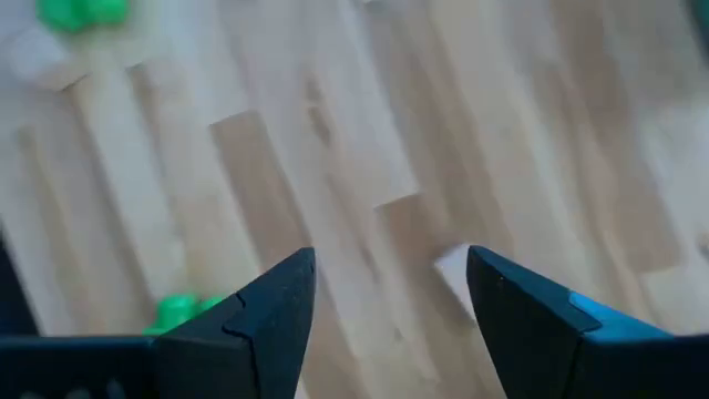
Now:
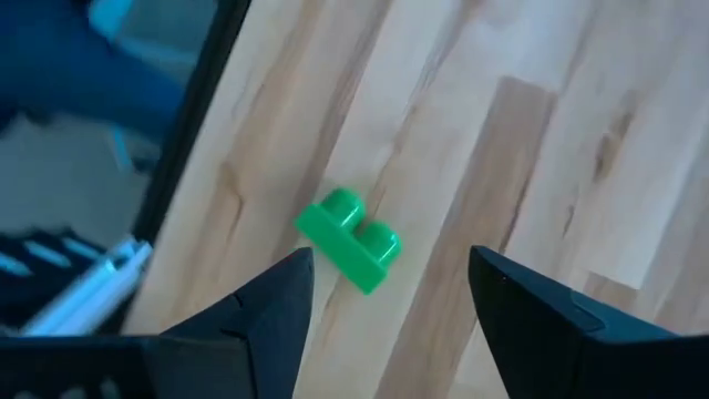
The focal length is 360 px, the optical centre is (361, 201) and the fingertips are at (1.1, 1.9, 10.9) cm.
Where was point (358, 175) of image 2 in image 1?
[174, 277]
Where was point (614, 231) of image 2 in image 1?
[368, 167]
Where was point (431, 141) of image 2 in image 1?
[201, 214]
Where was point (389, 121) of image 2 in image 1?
[162, 222]
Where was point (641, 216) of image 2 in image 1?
[378, 142]
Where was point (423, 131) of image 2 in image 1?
[190, 212]
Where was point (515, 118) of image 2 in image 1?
[240, 147]
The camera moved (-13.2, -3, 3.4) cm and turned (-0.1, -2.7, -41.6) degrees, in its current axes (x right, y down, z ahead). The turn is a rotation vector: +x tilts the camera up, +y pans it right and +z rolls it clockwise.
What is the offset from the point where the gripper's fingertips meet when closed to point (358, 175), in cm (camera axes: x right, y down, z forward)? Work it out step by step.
Same point in image 1: (174, 277)
Lens distortion: small
With the camera's turn undone = (174, 277) rotated by (0.1, 2.7, 41.6) degrees = (191, 141)
Shift in x = 191 - 358 = -167 px
Pixels from centre = 191 - 361 = -170 px
Depth = (focal length × move right - pixels from centre × move ahead) / shift = (360 × (-13.2) - (-170) × 3.4) / (-167) = (-4752 - (-578)) / (-167) = -4174 / (-167) = 25.0 cm
Right of the camera = (x - centre x) × depth / focal length = (358 - 361) × 25.0 / 360 = -0.2 cm
Down from the camera = (y - centre y) × depth / focal length = (175 - 201) × 25.0 / 360 = -1.8 cm
From the fingertips = (right, down, depth) - fingertips = (-0.2, -1.8, 25.0) - (1.1, 1.9, 10.9) = (-1.3, -3.7, 14.1) cm
Is that point where the fingertips would close? no
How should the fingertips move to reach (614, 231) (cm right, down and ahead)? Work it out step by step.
Same point in image 1: (368, 167)
Lens distortion: small
With the camera's turn undone = (368, 167) rotated by (0.1, 2.7, 41.6) degrees = (405, 185)
Shift in x = 405 - 614 = -209 px
Pixels from centre = 405 - 361 = 44 px
Depth = (focal length × move right - pixels from centre × move ahead) / shift = (360 × (-13.2) - 44 × 3.4) / (-209) = (-4752 - 149.6) / (-209) = -4901.6 / (-209) = 23.5 cm
Right of the camera ≈ 16.8 cm
Down from the camera ≈ 1.9 cm
From the fingertips = (right, down, depth) - fingertips = (16.8, 1.9, 23.5) - (1.1, 1.9, 10.9) = (15.7, 0.0, 12.6) cm
Is that point where the fingertips would close? no
